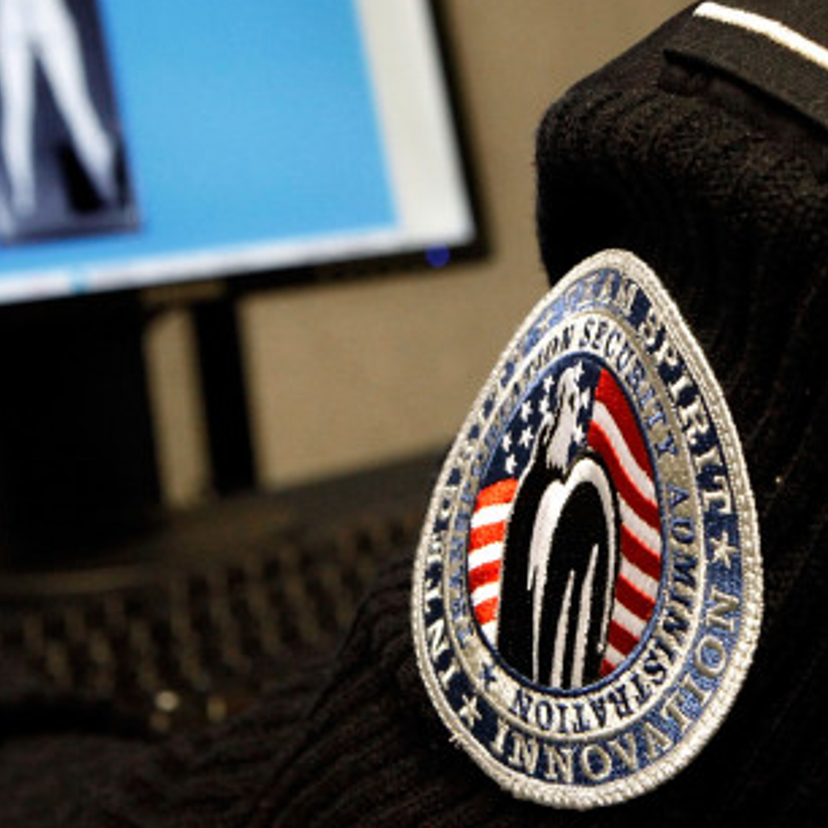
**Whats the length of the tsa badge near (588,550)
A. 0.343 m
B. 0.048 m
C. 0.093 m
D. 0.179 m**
C. 0.093 m

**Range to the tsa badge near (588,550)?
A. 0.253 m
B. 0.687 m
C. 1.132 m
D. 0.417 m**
D. 0.417 m

